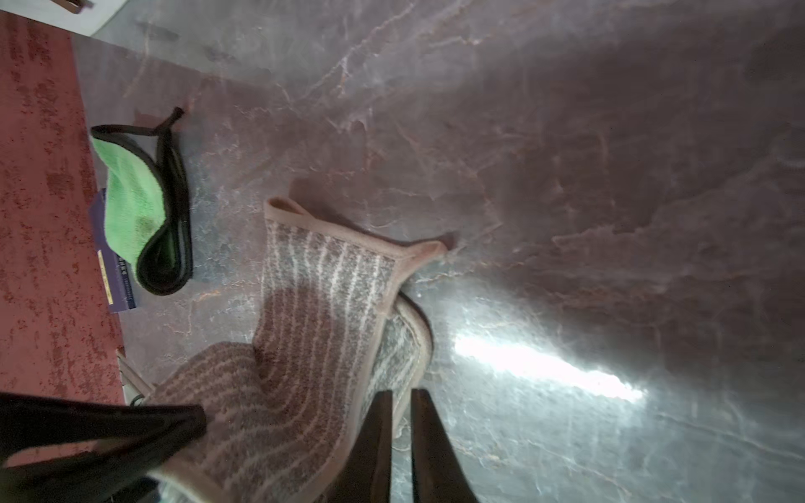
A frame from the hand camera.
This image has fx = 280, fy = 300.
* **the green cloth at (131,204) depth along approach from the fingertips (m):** 0.245
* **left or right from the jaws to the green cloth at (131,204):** left
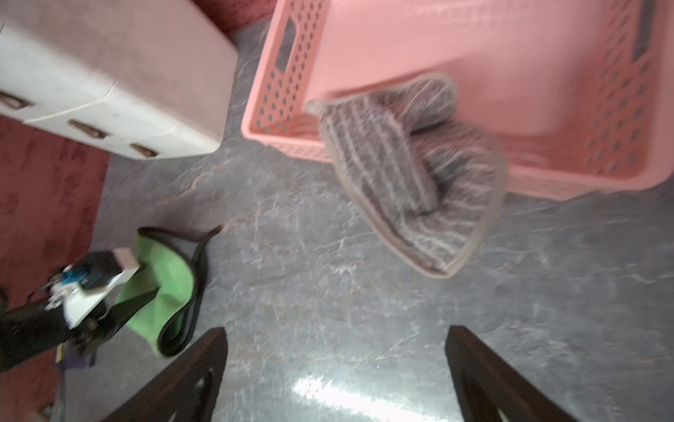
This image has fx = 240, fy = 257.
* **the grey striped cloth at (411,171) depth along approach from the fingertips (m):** 0.110
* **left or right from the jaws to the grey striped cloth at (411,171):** right
